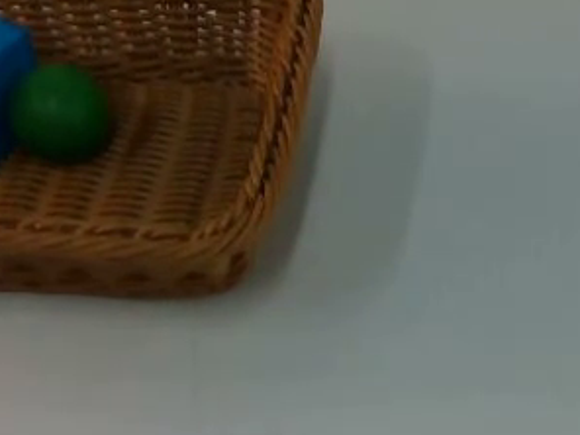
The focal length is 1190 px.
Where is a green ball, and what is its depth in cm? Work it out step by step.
Location: (57, 108)
Endpoints: (10, 113), (110, 113)
Apparent span = 110 - 10 = 100 px
Actual span ~ 4.4 cm
Distance from the camera = focal length * actual span / apparent span = 1190 * 4.4 / 100 = 52.4 cm
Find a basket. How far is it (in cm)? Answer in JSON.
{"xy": [200, 44], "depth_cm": 59.8}
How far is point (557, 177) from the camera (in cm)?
57.6
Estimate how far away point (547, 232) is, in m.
0.551
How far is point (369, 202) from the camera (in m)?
0.567
